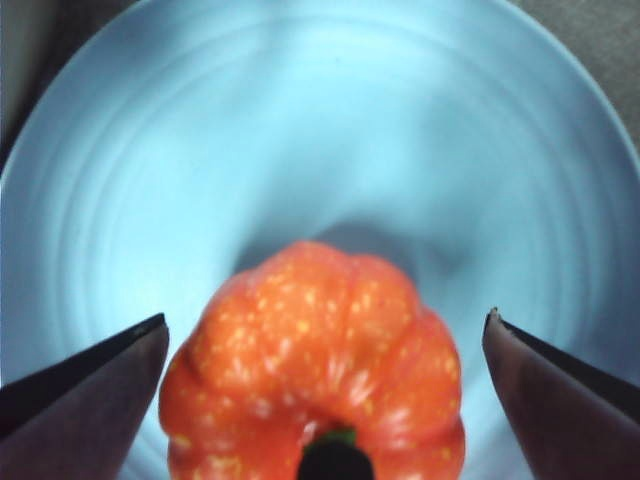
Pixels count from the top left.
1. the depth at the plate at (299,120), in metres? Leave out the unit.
0.157
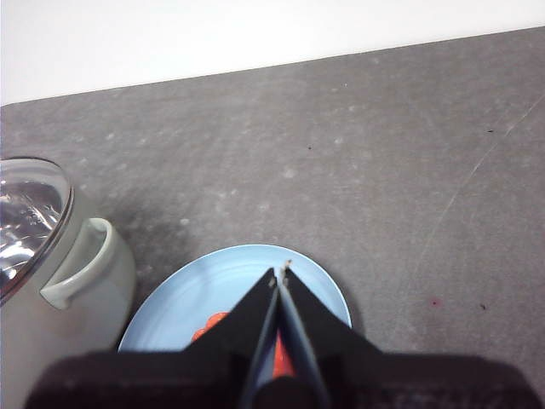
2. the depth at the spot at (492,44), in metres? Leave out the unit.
0.625
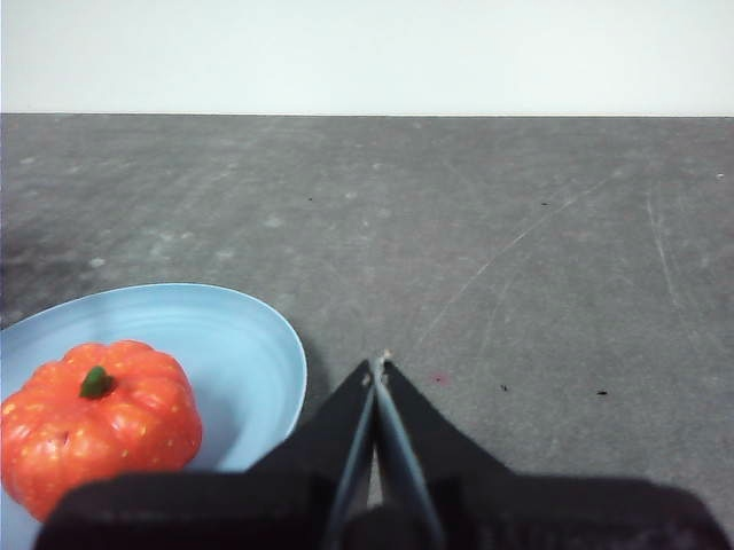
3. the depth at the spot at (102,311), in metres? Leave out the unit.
0.332
